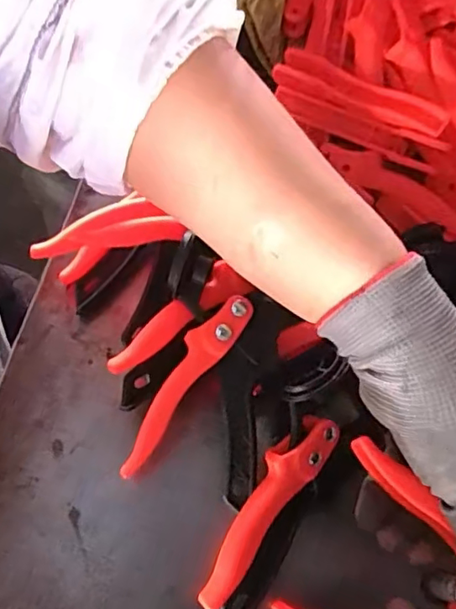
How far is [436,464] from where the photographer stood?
0.228 m

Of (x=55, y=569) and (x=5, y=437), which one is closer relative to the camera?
(x=55, y=569)

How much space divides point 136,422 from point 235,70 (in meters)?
0.217

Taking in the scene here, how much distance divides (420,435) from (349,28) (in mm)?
312

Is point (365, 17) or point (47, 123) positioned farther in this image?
point (365, 17)

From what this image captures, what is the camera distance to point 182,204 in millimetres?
263

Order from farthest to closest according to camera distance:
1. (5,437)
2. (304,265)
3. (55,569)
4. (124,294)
(124,294) > (5,437) > (55,569) > (304,265)

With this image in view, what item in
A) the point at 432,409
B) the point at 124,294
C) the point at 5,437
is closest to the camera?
the point at 432,409

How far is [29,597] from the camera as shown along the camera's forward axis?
311mm

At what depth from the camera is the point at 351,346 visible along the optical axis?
0.250m

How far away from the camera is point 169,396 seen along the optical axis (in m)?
0.333

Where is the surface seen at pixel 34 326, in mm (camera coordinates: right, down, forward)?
(-137, 16, 383)

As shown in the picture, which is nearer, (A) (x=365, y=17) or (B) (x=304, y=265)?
(B) (x=304, y=265)

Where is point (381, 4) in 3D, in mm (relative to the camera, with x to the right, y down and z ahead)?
(103, -201, 421)

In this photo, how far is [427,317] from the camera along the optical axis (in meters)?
0.227

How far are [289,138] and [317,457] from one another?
177 millimetres

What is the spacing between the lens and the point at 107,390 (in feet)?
1.208

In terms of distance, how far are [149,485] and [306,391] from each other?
0.399 feet

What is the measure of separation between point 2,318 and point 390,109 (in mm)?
337

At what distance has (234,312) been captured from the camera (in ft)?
1.092

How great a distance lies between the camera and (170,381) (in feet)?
1.092

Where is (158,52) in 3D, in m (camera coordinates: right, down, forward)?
(-0.029, -0.100, 0.239)

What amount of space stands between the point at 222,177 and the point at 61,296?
0.193 m
